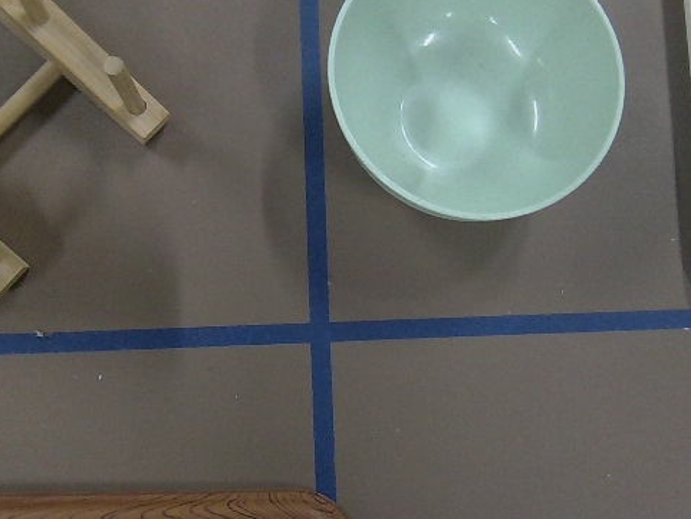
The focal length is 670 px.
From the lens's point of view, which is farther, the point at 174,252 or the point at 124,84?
the point at 174,252

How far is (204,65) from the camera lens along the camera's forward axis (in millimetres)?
351

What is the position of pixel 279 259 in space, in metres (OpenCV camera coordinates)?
(-0.034, 0.000, 0.339)

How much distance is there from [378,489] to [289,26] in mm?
242

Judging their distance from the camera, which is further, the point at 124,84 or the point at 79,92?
the point at 79,92

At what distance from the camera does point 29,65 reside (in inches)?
13.49

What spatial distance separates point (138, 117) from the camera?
0.325 metres

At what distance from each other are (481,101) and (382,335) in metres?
0.128

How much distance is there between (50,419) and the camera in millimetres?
319

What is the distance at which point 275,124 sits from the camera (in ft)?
1.142

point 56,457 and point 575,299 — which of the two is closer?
point 56,457

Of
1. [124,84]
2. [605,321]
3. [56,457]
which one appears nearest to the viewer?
[124,84]

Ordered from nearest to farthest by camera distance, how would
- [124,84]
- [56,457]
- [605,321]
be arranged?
[124,84], [56,457], [605,321]

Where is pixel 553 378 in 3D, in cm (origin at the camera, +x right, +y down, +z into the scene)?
(10.6, 6.1, 33.7)

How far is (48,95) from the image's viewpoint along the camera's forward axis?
34.3 centimetres

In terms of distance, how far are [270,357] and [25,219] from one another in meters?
0.140

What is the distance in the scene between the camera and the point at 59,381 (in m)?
0.322

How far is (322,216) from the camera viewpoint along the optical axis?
342 mm

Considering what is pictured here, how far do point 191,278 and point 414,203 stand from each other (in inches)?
4.74

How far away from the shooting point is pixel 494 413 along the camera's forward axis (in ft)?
1.091

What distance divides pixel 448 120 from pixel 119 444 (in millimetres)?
228

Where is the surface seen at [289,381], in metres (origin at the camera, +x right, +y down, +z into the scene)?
(-0.028, 0.061, 0.329)

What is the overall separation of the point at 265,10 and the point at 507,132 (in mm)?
142
